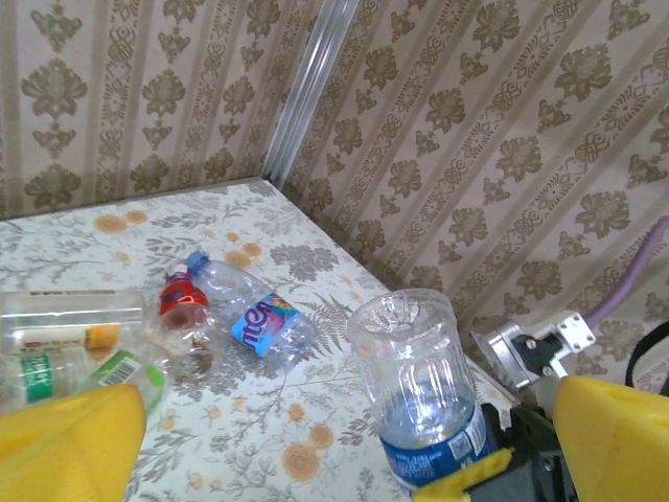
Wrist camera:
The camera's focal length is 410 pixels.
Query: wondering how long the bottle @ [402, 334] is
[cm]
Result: 10.7
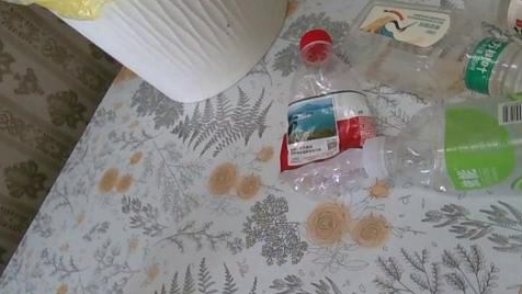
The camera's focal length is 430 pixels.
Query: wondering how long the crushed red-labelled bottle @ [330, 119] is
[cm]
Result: 13.3
